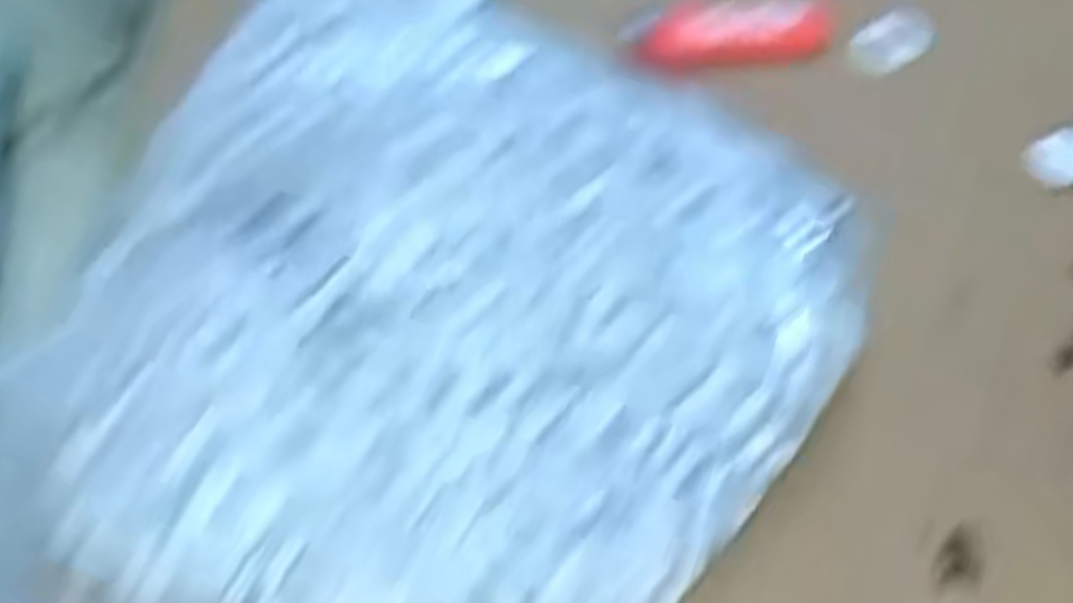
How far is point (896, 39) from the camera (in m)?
0.533
